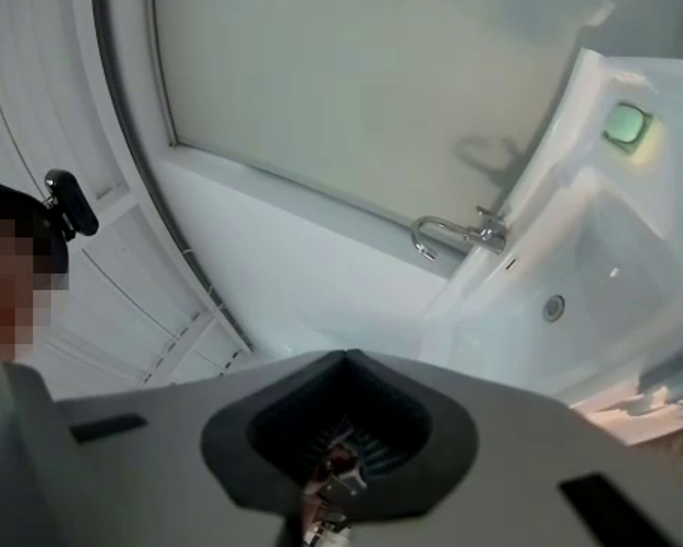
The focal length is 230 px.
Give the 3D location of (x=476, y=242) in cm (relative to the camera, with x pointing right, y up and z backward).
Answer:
(36.4, 7.5, -55.2)

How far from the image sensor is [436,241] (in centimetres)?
86.4

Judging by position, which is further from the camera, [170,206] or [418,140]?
[170,206]

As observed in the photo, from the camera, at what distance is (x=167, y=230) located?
5.184 feet

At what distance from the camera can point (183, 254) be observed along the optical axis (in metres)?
1.916

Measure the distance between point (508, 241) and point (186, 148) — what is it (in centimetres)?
169.2

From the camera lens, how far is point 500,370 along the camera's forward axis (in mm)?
542

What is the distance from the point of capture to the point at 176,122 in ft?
3.336

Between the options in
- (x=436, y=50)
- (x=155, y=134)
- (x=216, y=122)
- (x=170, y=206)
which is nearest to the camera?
(x=436, y=50)

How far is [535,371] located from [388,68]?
0.881m

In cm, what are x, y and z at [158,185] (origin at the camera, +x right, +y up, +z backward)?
(-139.0, 61.6, -134.2)

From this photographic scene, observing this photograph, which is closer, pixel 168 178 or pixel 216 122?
pixel 216 122

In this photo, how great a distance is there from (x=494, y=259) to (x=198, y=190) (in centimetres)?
142.1

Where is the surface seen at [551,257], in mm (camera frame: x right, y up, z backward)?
(494, 20, -419)

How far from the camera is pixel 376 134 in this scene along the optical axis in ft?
2.135

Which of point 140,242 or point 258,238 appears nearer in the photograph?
point 258,238

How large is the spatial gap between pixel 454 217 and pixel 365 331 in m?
0.907

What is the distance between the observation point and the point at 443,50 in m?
0.385

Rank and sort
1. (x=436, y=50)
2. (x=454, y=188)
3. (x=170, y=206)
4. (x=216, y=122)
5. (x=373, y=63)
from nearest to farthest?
(x=436, y=50) < (x=373, y=63) < (x=454, y=188) < (x=216, y=122) < (x=170, y=206)

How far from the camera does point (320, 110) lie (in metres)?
0.663

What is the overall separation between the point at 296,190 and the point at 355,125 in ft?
1.365

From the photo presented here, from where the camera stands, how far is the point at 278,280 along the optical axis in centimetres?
144.3

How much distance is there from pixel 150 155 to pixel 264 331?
2.282 metres
